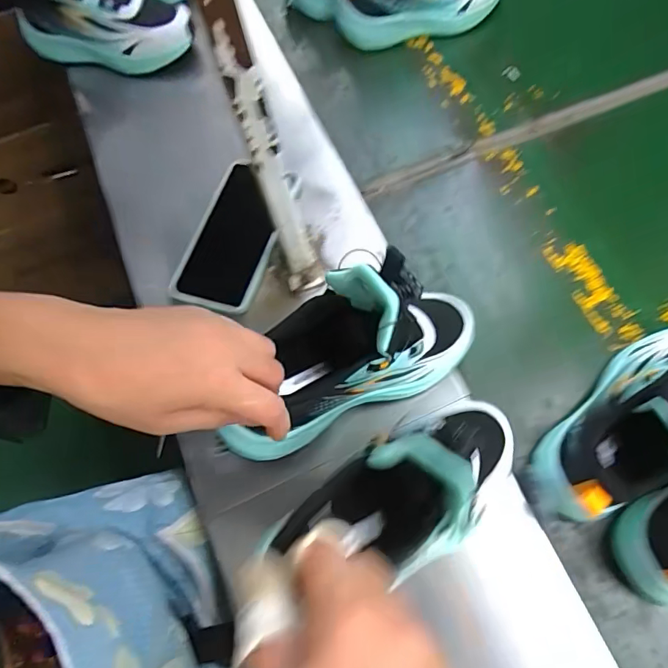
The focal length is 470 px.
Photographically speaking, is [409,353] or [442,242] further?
[442,242]

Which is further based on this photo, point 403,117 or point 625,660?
point 403,117

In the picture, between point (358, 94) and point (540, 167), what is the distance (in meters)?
0.238

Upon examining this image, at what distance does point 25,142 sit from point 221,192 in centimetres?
56.3

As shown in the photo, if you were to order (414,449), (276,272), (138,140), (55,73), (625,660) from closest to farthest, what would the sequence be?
(414,449)
(625,660)
(276,272)
(138,140)
(55,73)

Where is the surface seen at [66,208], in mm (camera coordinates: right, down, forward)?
(-492, -234, 950)

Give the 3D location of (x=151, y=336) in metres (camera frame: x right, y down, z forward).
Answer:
(-0.094, 0.002, 0.260)

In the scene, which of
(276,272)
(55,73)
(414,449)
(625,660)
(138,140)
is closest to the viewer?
(414,449)

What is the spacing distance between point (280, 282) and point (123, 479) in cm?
23.3

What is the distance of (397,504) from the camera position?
0.285 m

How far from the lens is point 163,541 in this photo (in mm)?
397

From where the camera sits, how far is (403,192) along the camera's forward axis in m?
0.513

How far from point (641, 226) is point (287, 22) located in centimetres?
55.0

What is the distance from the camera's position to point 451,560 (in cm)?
36.1

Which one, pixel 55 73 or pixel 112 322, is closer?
pixel 112 322

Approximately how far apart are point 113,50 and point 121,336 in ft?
1.493

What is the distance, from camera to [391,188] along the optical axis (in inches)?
20.28

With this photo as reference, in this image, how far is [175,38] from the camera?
557mm

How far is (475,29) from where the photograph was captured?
59.5cm

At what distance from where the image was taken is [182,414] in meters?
0.265

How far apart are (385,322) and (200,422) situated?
12.0cm

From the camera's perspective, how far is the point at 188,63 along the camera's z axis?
1.928 feet

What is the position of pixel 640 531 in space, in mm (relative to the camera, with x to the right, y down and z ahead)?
(230, 148, 324)
